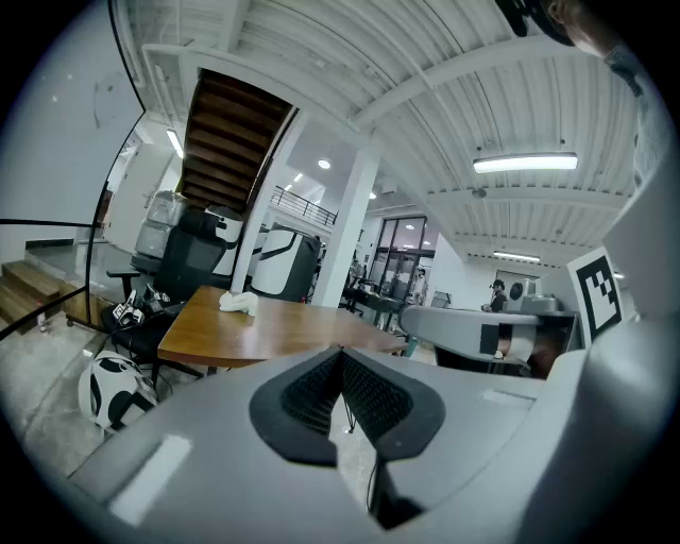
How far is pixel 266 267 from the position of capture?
1.756 metres

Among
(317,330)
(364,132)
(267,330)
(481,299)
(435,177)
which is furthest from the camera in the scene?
(481,299)

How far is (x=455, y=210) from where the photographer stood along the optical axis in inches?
114.47

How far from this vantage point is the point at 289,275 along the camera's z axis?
1.828 metres

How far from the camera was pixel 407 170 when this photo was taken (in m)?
2.185

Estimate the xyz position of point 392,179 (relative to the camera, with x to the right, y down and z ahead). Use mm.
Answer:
(848, -1471, 2287)

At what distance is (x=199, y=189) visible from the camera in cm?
210.3

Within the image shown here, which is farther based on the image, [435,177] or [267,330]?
[435,177]

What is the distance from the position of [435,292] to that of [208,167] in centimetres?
738.7

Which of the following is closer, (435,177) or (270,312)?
(270,312)

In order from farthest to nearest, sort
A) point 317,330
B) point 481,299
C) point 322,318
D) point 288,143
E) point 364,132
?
point 481,299, point 364,132, point 288,143, point 322,318, point 317,330

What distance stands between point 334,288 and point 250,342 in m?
1.271

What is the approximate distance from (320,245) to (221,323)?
1.660 meters

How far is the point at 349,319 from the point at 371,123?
233.3 centimetres

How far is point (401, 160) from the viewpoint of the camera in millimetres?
2060

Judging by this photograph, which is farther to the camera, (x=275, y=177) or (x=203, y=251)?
(x=275, y=177)

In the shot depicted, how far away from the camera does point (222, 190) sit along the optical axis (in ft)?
7.265

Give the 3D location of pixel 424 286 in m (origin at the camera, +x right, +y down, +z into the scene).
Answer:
(2.786, 0.504, 4.888)

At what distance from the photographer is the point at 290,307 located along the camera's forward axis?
89.7cm

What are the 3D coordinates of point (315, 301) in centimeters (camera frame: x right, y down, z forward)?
(-27.1, 33.7, 175.3)

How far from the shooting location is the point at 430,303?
5.641m

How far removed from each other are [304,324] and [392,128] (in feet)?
7.832

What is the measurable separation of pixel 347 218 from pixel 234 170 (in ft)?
6.664
